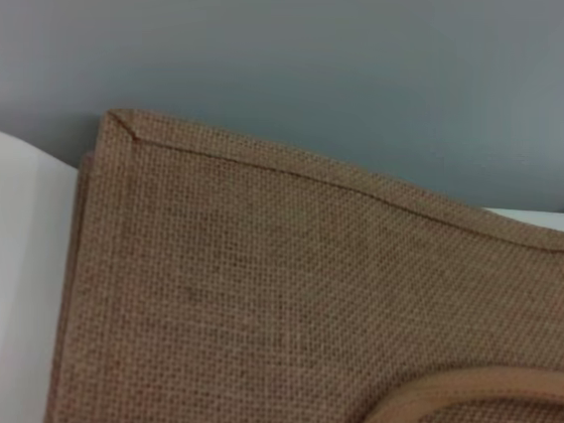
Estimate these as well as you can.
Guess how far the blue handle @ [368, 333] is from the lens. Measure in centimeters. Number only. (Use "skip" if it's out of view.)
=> skip
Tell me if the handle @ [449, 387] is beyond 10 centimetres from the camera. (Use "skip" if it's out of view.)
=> yes
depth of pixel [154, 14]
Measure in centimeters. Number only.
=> 22.2
